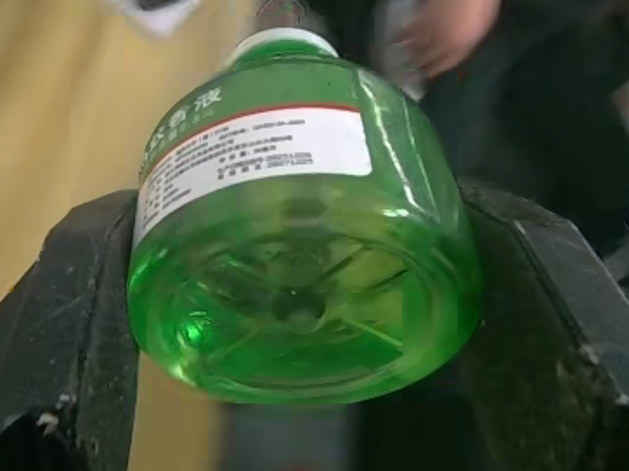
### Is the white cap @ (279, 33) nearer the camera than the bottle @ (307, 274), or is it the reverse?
The bottle

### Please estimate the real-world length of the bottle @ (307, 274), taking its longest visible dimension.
Around 5.6 centimetres

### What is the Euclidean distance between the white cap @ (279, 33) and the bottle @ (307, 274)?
Around 4.7 centimetres

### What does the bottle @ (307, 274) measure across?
Around 3.9 centimetres

